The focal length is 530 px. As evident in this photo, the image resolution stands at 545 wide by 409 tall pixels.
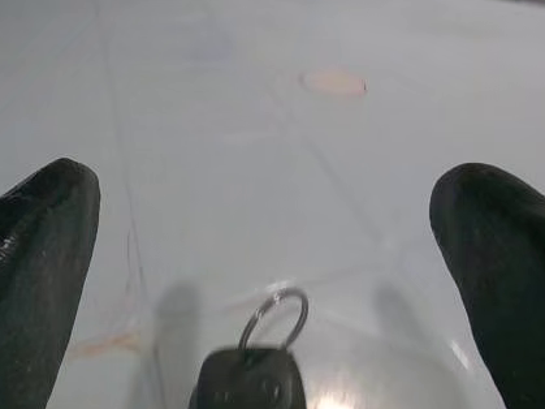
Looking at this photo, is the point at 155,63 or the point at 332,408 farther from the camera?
the point at 155,63

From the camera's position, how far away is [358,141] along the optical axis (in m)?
0.33

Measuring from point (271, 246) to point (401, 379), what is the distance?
0.08 metres

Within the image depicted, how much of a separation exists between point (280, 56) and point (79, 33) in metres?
0.17

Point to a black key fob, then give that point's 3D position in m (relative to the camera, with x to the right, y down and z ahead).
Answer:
(250, 399), at (-0.007, 0.054, 0.153)

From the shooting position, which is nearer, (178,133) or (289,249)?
(289,249)

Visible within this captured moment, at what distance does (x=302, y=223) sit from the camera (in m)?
0.25

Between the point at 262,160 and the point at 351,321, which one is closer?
the point at 351,321

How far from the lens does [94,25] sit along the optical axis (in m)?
0.44

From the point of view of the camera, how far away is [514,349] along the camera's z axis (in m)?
0.08

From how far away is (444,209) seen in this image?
104 mm

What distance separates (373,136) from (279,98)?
0.235ft

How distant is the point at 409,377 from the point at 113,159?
0.574ft

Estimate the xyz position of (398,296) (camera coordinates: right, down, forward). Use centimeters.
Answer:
(5.0, 3.6, 22.4)

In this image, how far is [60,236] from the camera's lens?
7.9 cm

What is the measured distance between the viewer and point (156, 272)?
214 mm

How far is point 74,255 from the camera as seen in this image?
8.8 centimetres

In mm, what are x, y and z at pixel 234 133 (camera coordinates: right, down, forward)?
(-23, -43, 314)
